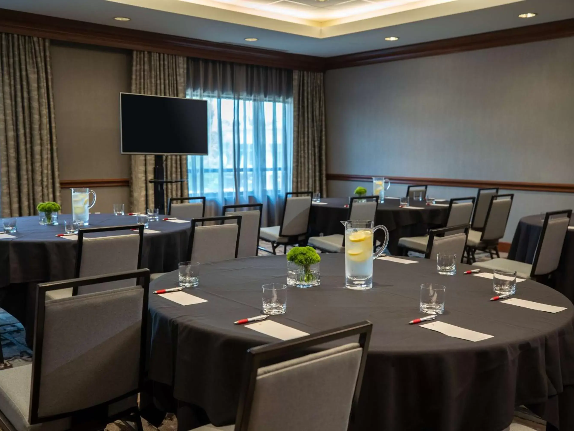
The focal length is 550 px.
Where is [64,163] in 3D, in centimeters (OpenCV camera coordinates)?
(-274, -64, 677)

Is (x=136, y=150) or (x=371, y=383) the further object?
(x=136, y=150)

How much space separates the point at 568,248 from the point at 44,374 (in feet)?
12.5

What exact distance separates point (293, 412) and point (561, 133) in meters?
6.49

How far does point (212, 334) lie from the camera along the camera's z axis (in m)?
1.82

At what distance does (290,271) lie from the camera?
2475 mm

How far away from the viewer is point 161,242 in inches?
154

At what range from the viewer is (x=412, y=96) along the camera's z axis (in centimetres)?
821

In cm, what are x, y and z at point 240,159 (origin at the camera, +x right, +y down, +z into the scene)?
(-71, -85, 843)

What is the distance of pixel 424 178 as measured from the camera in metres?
8.12

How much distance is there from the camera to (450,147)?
7814 millimetres

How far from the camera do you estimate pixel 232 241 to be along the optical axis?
3.88 meters

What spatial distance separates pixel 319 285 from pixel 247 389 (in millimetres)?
1251

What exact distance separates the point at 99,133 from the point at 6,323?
10.8 ft

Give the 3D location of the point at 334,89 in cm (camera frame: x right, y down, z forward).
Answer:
(80, -212, 932)

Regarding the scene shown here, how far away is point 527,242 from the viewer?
15.1 ft

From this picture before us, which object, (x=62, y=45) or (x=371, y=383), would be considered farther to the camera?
(x=62, y=45)

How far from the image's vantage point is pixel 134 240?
333 cm

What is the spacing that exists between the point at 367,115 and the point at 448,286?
6711 millimetres

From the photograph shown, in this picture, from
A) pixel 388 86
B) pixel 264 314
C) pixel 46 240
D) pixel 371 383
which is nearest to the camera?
pixel 371 383

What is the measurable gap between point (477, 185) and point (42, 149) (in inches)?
219

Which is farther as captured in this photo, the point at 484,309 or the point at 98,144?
the point at 98,144

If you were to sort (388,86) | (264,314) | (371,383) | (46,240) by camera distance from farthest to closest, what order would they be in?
1. (388,86)
2. (46,240)
3. (264,314)
4. (371,383)
